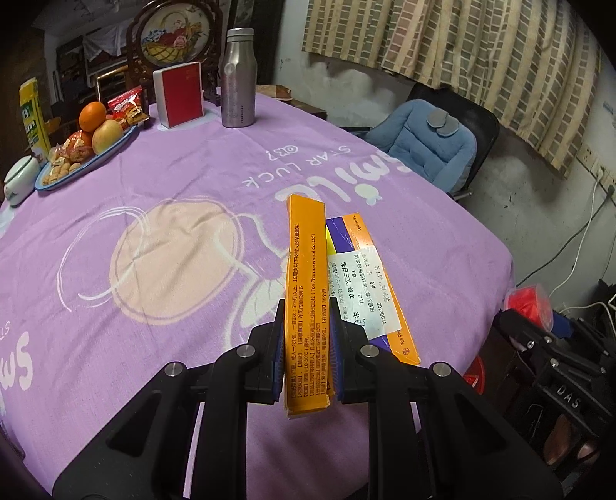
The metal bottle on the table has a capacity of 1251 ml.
From the camera's point of view, is point (188,278) more than 100 millimetres away? (yes/no) yes
Is the red box seen at (179,94) more distant from the camera than 200 millimetres? (yes/no) yes
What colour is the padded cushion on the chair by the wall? The cushion on the chair is blue.
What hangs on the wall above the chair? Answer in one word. Curtain
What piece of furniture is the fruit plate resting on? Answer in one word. Table
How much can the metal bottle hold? The metal bottle can hold 1251 ml.
Tell me: the flat orange medicine box seen at (304,292) or the big table seen at (173,239), which is nearer the camera? Reply in plain English. The closer one is the flat orange medicine box.
How far into the scene is the steel bottle seen at (238,79), counting from the camera? Reply in plain English. 347 millimetres or so.
